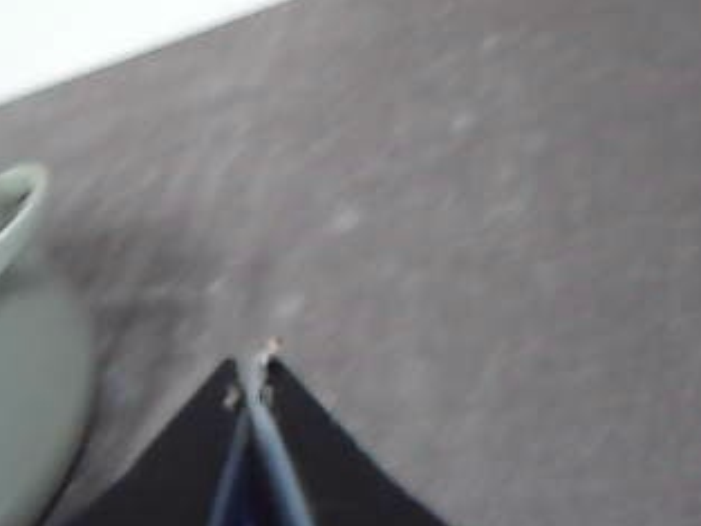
In terms of distance to the camera, which is greater: the spot at (25, 231) or the spot at (70, 7)?
Options: the spot at (25, 231) | the spot at (70, 7)
the spot at (70, 7)
What depth does the camera see the spot at (590, 115) at?
Options: 1.91m | 0.51m | 0.98m
0.51m
For the spot at (466, 321) and the spot at (41, 50), whose distance to the camera is larger?
Options: the spot at (466, 321) | the spot at (41, 50)
the spot at (41, 50)
From this vantage point, how far off is the spot at (227, 310)?
Options: 0.15m | 0.34m | 0.50m | 0.23m
0.50m
Less than 0.041m between the lens and the spot at (323, 518)?
Options: Yes | No
No
